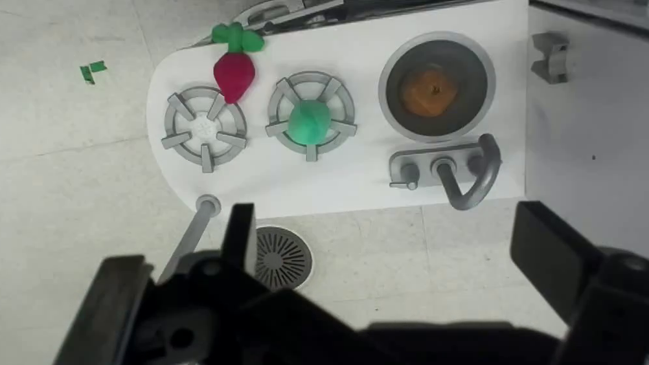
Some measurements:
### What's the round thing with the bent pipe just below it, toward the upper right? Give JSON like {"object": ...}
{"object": "toy sink basin"}

### I need to know if the surface at (394,167) is closer than 400 mm to the camera. Return JSON.
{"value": false}

### Distance of the green ball at pixel (309,121) from the lens in mm? Return JSON.
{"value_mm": 644}

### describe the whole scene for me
Top-down view of a white toy kitchen counter with two grey burners, a round sink and a grey faucet, standing on a pale tiled floor. A red toy vegetable with a green top and a round green toy sit at the burners, and there's an orange-brown item in the sink. Dark gripper parts show along the bottom of the frame.

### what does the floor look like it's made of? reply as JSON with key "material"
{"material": "tile, possibly vinyl"}

